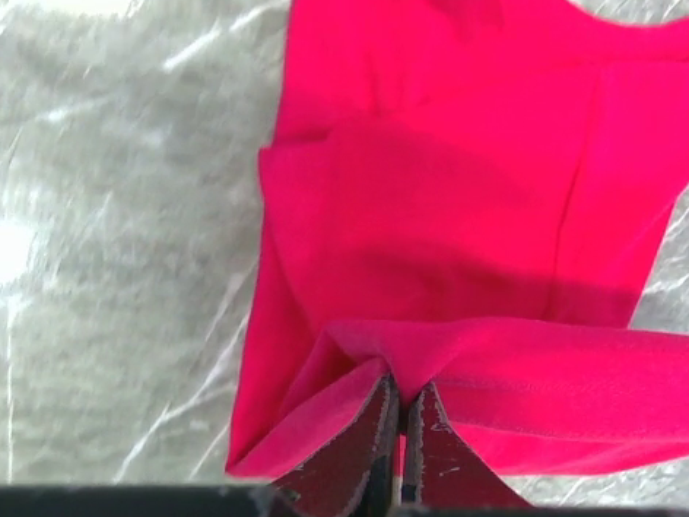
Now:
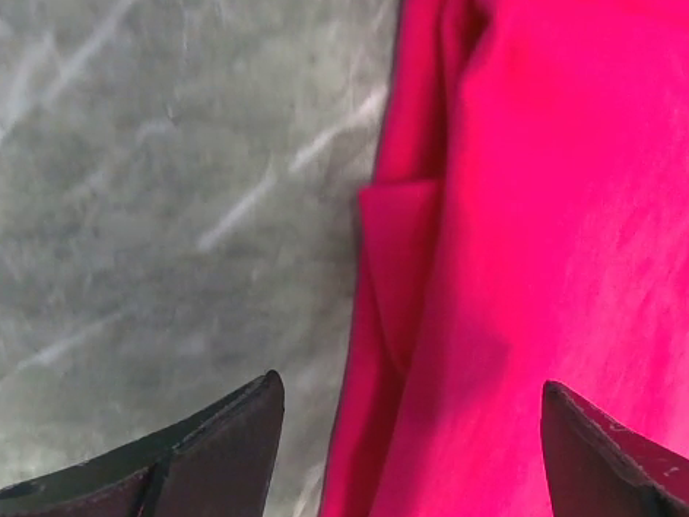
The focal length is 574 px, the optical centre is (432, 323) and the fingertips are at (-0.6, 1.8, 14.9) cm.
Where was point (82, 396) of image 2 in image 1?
[73, 153]
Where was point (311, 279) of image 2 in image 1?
[242, 113]
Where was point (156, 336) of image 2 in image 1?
[128, 125]
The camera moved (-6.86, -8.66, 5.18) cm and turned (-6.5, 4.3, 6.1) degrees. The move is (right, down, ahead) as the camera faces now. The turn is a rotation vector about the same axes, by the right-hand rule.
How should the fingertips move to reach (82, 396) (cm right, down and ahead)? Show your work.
Match in image 1: (73, 153)
Lens distortion: small
Corrected for the turn = (73, 153) rotated by (6.5, -4.3, -6.1) degrees = (-27, 114)
Shift in y = 114 - 396 = -282 px
Pixels from centre = 114 - 323 = -209 px
Depth = (focal length * move down - pixels from centre * move ahead) / shift = (574 * (-8.66) - (-209) * 5.18) / (-282) = (-4970.84 - (-1082.62)) / (-282) = -3888.22 / (-282) = 13.8 cm
Right of the camera = (x - centre x) * depth / focal length = (82 - 432) * 13.8 / 574 = -8.4 cm
Down from the camera = (y - centre y) * depth / focal length = (396 - 323) * 13.8 / 574 = 1.8 cm
From the fingertips = (right, down, depth) - fingertips = (-8.4, 1.8, 13.8) - (-0.6, 1.8, 14.9) = (-7.8, 0.0, -1.1) cm
Between the fingers? no
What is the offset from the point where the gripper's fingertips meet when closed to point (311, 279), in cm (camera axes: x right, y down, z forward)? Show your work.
Match in image 1: (242, 113)
Lens distortion: small
Corrected for the turn = (242, 113) rotated by (6.5, -4.3, -6.1) degrees = (155, 54)
Shift in y = 54 - 279 = -225 px
Pixels from centre = 54 - 323 = -269 px
Depth = (focal length * move down - pixels from centre * move ahead) / shift = (574 * (-8.66) - (-269) * 5.18) / (-225) = (-4970.84 - (-1393.42)) / (-225) = -3577.42 / (-225) = 15.9 cm
Right of the camera = (x - centre x) * depth / focal length = (311 - 432) * 15.9 / 574 = -3.4 cm
Down from the camera = (y - centre y) * depth / focal length = (279 - 323) * 15.9 / 574 = -1.2 cm
From the fingertips = (right, down, depth) - fingertips = (-3.4, -1.2, 15.9) - (-0.6, 1.8, 14.9) = (-2.8, -3.0, 1.0) cm
Between the fingers? no
